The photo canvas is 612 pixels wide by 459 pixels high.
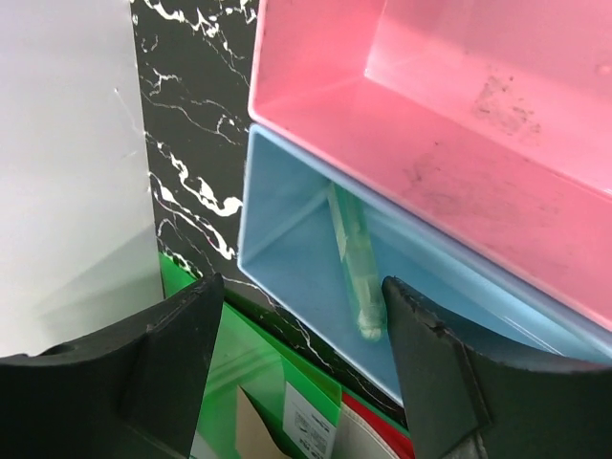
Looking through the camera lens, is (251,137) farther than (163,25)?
No

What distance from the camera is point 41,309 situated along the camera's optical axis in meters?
0.31

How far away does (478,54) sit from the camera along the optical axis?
13.3 cm

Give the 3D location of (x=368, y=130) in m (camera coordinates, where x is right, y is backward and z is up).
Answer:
(0.021, -0.129, 0.035)

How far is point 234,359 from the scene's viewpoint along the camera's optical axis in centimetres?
35.7

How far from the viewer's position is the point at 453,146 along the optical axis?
0.13 m

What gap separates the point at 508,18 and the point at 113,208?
12.25 inches

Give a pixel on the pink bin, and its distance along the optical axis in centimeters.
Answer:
[458,115], 14.6 centimeters

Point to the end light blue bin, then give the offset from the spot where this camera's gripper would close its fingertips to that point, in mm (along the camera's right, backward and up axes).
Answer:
(287, 239), offset (-8, -34, 16)

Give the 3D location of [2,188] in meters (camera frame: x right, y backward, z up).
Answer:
(-0.201, -0.243, 0.029)

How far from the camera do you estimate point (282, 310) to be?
11.48 inches

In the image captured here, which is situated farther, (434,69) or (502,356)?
(434,69)

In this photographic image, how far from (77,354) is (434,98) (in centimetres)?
14.5

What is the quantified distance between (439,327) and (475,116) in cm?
9.1

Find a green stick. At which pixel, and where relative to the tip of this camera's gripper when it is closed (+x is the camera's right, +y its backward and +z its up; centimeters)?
[357,264], offset (2.2, -0.4, 0.6)

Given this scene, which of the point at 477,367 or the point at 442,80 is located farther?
the point at 442,80

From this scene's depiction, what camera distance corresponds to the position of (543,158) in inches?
5.26

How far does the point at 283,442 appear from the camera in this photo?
33.8 centimetres

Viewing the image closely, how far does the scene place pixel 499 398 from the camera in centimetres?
6.2

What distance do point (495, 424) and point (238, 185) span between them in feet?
0.73
